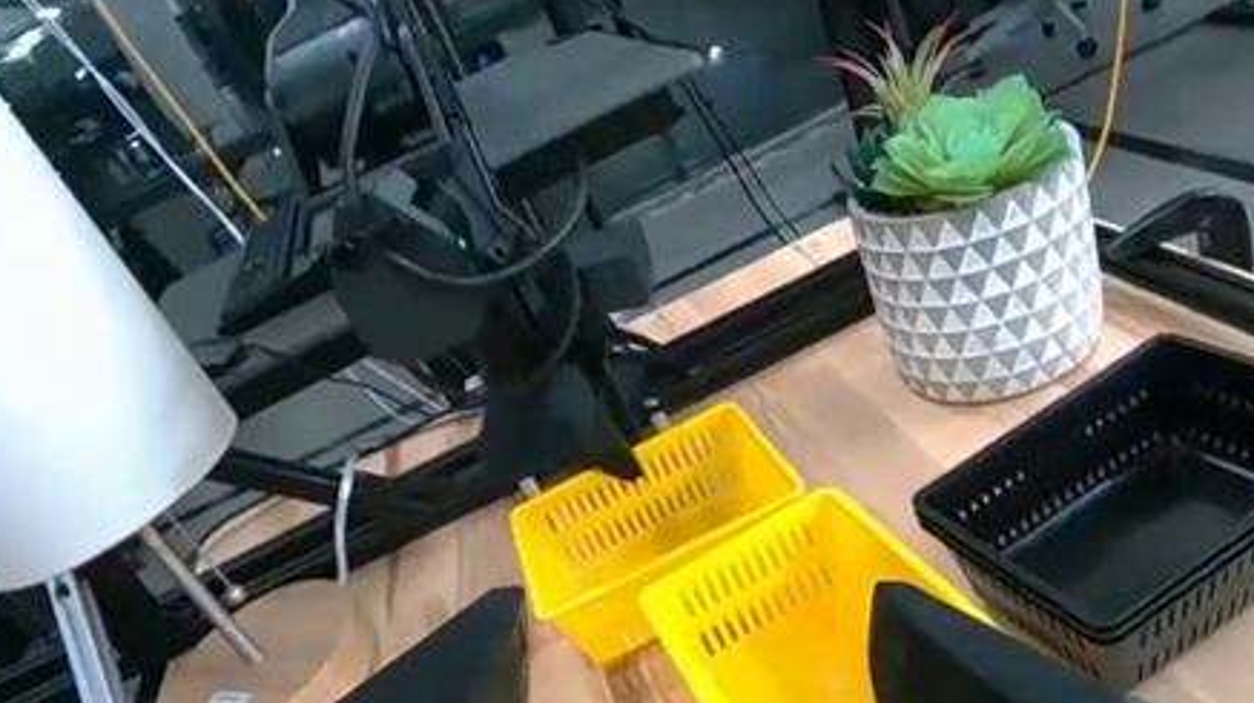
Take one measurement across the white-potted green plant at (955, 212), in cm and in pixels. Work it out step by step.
Physical size: about 12.4 cm
Edge pixels: (856, 231), (1084, 189)
Apparent size = sqrt((1084 - 856)^2 + (231 - 189)^2) = 232 px
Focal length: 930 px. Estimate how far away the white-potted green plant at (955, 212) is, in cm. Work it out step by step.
Depth = focal length * physical size / apparent size = 930 * 12.4 / 232 = 49.7 cm
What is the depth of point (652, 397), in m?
0.695
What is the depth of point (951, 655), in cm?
8.5
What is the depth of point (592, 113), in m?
1.007
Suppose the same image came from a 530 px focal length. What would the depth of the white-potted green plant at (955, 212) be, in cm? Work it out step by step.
Depth = focal length * physical size / apparent size = 530 * 12.4 / 232 = 28.3 cm
